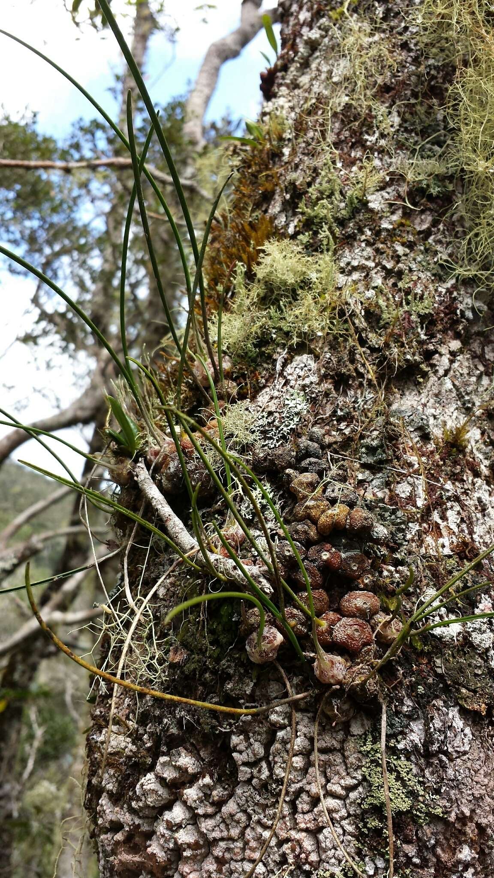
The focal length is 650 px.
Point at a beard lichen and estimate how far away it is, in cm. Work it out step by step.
Position in the image: (281, 300)
Edge pixels: (225, 346), (332, 260)
Apparent size = sqrt((332 - 225)^2 + (346 - 260)^2) = 137 px
Real size: about 8.4 cm
Distance from the camera = focal length * real size / apparent size = 650 * 8.4 / 137 = 39.9 cm
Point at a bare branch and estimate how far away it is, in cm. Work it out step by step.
Position in the image: (187, 539)
Edge pixels: (134, 470), (268, 593)
Apparent size = sqrt((268 - 134)^2 + (593 - 470)^2) = 182 px
Real size: about 9.5 cm
Distance from the camera = focal length * real size / apparent size = 650 * 9.5 / 182 = 33.9 cm
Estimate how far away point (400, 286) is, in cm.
37.9
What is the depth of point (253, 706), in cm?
30.0
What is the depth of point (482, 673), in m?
0.30
